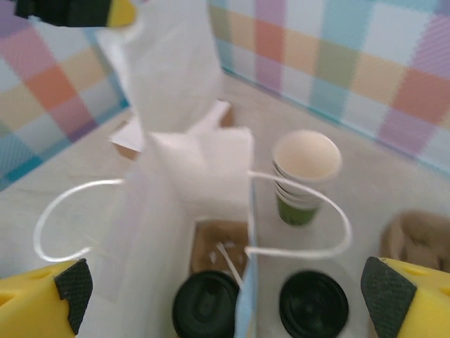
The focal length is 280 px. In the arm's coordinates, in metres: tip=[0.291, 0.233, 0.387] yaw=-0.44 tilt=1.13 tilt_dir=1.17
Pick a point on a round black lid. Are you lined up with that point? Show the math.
Round black lid: at (206, 304)
Going straight down, the gripper lands at: (240, 328)
Offset right in the picture ≈ -0.045 m
Offset up in the picture ≈ 0.045 m
Picture right, in the arm's axes = (cos(yaw), sin(yaw)) = (cos(-0.44), sin(-0.44)) = (0.905, -0.426)
Picture up, in the arm's axes = (-sin(yaw), cos(yaw)) = (0.426, 0.905)
Move = offset right · picture right + offset up · picture up = -0.045 · (0.905, -0.426) + 0.045 · (0.426, 0.905) = (-0.022, 0.060) m
New position = tip + move = (0.291, 0.233) + (-0.022, 0.060) = (0.269, 0.293) m
Distance to move = √((-0.022)² + 0.060²) = 0.064 m
Lined up (within 0.02 m)? 0.064 ≥ 0.02, so no
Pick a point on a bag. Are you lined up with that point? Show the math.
Bag: at (176, 183)
Going straight down, the gripper lands at: (240, 328)
Offset right in the picture ≈ -0.084 m
Offset up in the picture ≈ 0.187 m
Picture right, in the arm's axes = (cos(yaw), sin(yaw)) = (cos(-0.44), sin(-0.44)) = (0.905, -0.426)
Picture up, in the arm's axes = (-sin(yaw), cos(yaw)) = (0.426, 0.905)
Move = offset right · picture right + offset up · picture up = -0.084 · (0.905, -0.426) + 0.187 · (0.426, 0.905) = (0.004, 0.205) m
New position = tip + move = (0.291, 0.233) + (0.004, 0.205) = (0.295, 0.438) m
Distance to move = √(0.004² + 0.205²) = 0.205 m
Lined up (within 0.02 m)? 0.205 ≥ 0.02, so no
